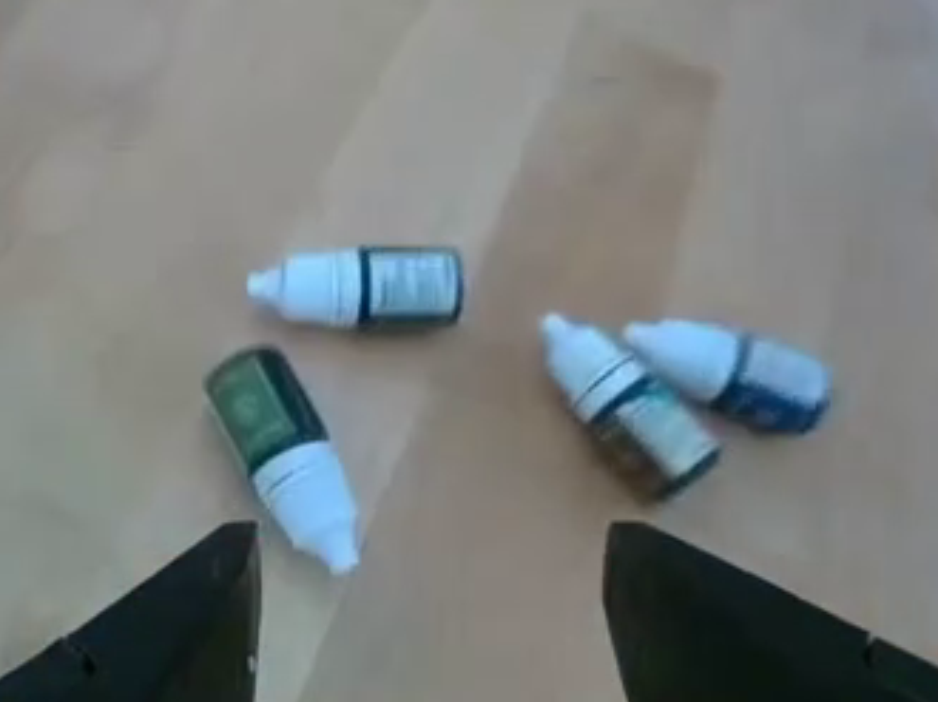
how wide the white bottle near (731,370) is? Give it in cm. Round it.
About 2 centimetres.

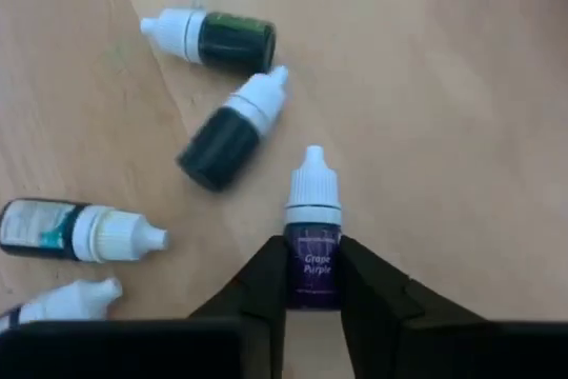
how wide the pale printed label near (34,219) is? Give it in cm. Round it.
About 2 centimetres.

